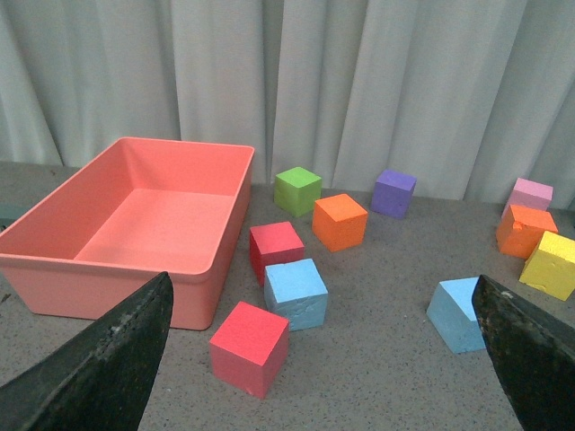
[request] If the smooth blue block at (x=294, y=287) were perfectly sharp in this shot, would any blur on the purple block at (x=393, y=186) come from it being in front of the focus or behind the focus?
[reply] Behind the focus
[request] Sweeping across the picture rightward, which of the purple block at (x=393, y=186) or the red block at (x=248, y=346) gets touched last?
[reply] The purple block
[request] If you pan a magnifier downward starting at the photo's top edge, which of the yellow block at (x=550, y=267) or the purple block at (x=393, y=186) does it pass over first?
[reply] The purple block
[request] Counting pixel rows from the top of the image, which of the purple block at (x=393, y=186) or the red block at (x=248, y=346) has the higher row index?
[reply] The red block
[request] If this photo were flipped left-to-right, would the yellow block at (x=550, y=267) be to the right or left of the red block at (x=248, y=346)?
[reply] Left
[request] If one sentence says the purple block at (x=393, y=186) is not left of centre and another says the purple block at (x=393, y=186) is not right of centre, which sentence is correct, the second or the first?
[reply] The first
